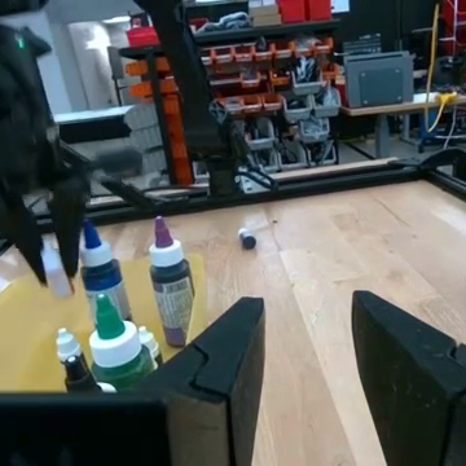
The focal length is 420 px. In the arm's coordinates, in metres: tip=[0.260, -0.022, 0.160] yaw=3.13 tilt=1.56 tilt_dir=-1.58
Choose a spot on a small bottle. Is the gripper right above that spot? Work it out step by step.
Small bottle: at (172, 285)
Spot straight below the gripper: below the image
Gap right in the image ≈ -0.106 m
Gap up in the image ≈ 0.221 m
Image right, in the arm's axes = (cos(yaw), sin(yaw)) = (cos(3.13), sin(3.13)) = (-1.000, 0.012)
Image up, in the arm's axes = (-sin(yaw), cos(yaw)) = (-0.012, -1.000)
Move = gap right × image right + gap up × image up = -0.106 × (-1.000, 0.012) + 0.221 × (-0.012, -1.000) = (0.103, -0.222) m
Target = tip + move = (0.260, -0.022) + (0.103, -0.222) = (0.363, -0.244) m
Length of the move = √(0.103² + (-0.222)²) = 0.245 m
Lined up (within 0.02 m)? 0.245 ≥ 0.02, so no
